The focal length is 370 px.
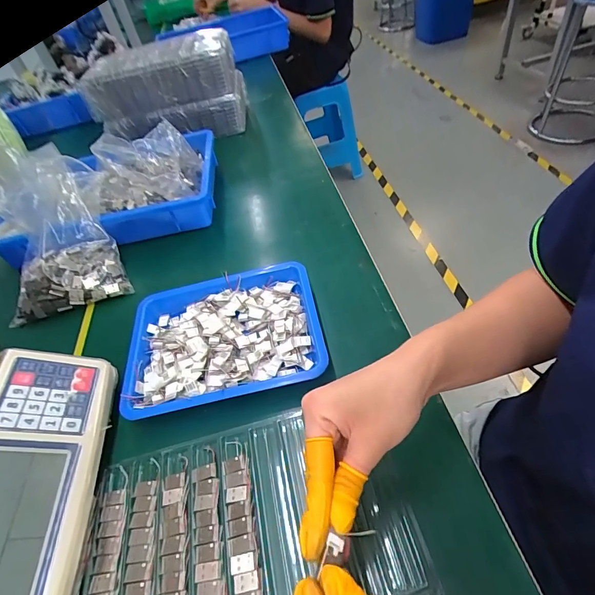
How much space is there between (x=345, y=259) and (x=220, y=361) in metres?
0.216

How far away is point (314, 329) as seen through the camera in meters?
0.415

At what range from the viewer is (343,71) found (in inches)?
67.85

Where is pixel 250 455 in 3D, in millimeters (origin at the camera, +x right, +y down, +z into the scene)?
(-44, 145, 344)

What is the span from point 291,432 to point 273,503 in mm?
61

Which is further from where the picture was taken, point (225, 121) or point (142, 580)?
point (225, 121)

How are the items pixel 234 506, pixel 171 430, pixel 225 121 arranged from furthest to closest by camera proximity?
pixel 225 121, pixel 171 430, pixel 234 506

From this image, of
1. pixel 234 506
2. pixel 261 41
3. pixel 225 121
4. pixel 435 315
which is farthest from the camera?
pixel 435 315

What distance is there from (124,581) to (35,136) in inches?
47.77

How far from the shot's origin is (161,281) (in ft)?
1.999

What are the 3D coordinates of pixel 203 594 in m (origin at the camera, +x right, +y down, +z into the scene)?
(-0.069, 0.220, 0.278)

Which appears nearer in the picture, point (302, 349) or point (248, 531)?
point (248, 531)

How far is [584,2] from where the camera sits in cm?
155.9

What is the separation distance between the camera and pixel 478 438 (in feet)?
1.560

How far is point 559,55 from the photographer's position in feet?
6.432

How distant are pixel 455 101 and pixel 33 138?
7.637 feet

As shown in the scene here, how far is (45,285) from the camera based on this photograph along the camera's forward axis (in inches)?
20.11

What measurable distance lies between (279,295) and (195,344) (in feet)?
0.377

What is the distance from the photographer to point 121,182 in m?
0.632

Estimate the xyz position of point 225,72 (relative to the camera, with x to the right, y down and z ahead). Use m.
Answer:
(-0.143, -0.448, 0.746)

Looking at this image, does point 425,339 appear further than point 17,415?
No

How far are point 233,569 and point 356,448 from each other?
0.494 ft

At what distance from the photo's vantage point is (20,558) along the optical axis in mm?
281
